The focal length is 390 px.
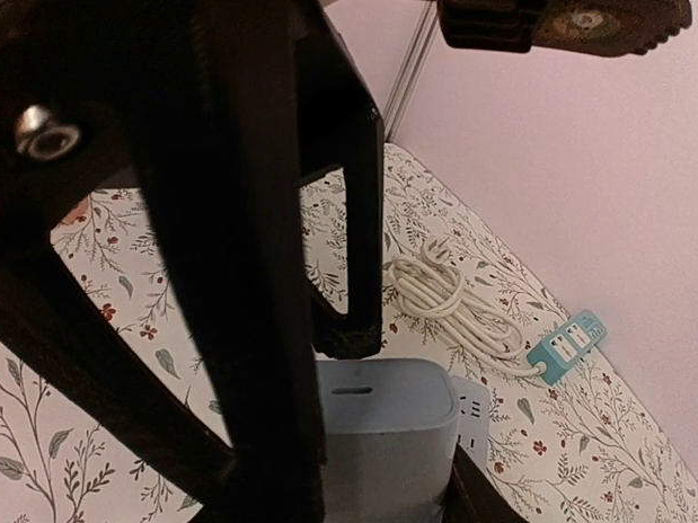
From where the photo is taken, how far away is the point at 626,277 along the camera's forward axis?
43.2 cm

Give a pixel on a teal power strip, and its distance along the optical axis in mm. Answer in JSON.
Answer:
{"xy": [567, 344], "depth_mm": 406}

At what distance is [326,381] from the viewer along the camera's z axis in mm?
77

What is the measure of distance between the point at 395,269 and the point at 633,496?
15.47 inches

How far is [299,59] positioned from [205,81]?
49mm

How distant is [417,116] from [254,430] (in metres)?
0.785

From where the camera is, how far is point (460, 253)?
0.540 metres

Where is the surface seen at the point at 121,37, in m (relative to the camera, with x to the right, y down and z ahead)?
(-0.019, -0.019, 0.025)

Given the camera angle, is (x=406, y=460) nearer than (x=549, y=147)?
Yes

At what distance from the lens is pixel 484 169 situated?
62.7cm

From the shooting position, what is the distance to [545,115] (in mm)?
509

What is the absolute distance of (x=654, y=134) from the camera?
1.211 ft

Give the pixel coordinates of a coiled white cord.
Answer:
(454,301)

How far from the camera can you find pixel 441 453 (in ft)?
0.211

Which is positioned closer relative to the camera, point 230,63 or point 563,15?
point 230,63

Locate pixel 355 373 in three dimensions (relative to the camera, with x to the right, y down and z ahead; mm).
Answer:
(1, 24, 80)

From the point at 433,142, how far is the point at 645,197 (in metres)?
0.419

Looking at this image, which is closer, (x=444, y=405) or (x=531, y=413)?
(x=444, y=405)

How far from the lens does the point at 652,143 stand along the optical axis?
1.230 ft
